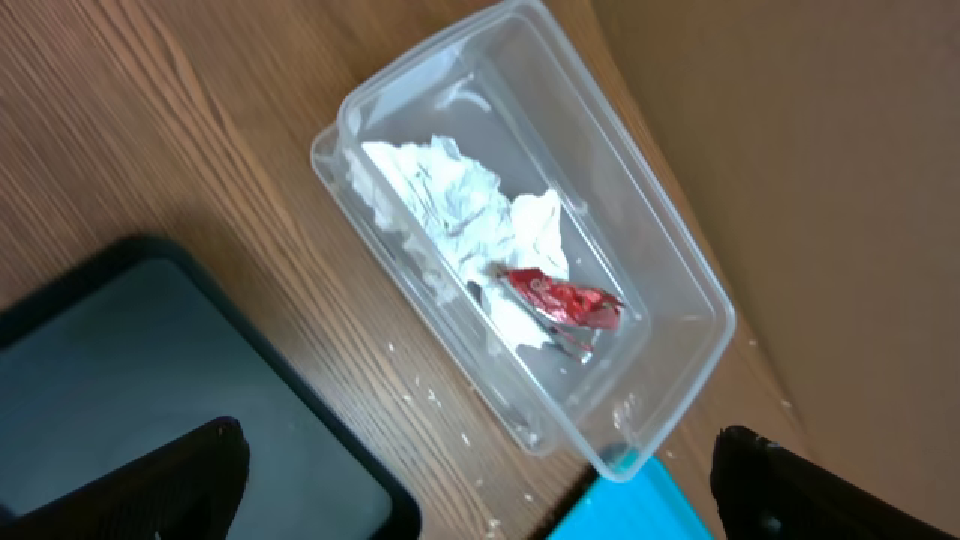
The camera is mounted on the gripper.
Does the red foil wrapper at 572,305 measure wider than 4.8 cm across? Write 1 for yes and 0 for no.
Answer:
0
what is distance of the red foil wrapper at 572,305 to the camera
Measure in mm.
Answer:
Around 412 mm.
